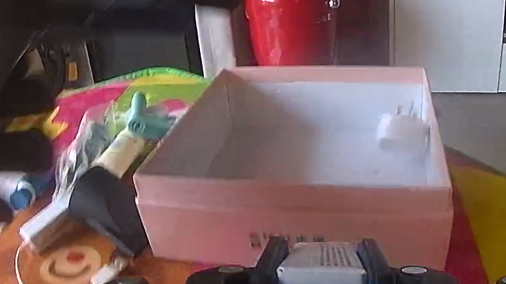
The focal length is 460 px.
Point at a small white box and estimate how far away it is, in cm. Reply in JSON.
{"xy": [321, 279], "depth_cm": 9.6}
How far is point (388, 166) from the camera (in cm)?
40.2
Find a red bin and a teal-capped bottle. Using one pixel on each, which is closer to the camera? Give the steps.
Red bin: at (291, 16), depth: about 123.4 cm
Teal-capped bottle: at (129, 133), depth: about 43.3 cm
Depths: 43.3 < 123.4
Answer: teal-capped bottle
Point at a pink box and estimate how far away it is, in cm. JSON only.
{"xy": [296, 211], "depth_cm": 27.5}
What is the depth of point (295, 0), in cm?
120.8
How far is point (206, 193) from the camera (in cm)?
27.8
